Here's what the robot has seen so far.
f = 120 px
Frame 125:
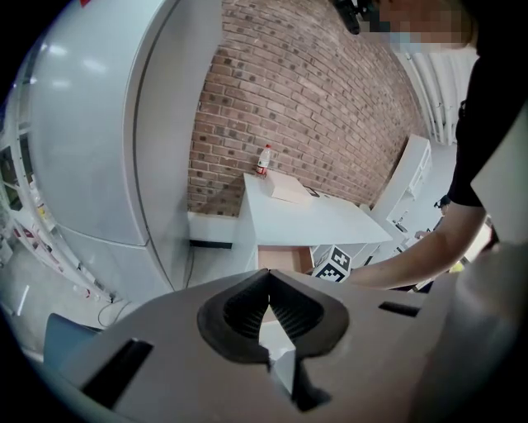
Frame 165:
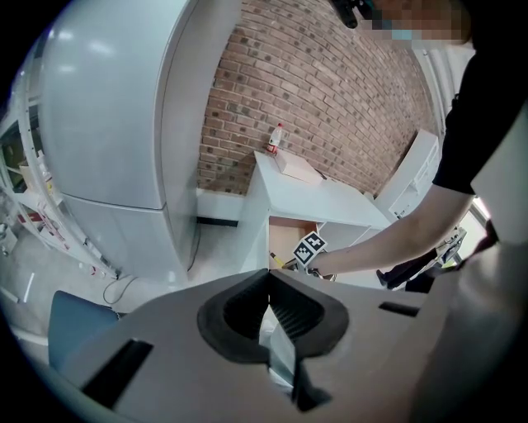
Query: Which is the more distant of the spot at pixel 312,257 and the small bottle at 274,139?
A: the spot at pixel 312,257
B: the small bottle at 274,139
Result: B
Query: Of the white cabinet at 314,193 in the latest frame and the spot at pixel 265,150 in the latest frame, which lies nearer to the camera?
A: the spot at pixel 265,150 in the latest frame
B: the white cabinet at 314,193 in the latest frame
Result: B
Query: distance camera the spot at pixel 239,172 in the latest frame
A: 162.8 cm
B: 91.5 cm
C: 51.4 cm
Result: B
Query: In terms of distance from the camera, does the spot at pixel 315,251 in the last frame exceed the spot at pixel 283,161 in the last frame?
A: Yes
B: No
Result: B
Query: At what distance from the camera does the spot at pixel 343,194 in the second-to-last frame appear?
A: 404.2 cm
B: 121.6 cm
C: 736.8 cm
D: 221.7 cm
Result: B
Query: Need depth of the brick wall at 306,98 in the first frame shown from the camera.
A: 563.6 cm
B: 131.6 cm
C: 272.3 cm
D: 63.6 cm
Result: D
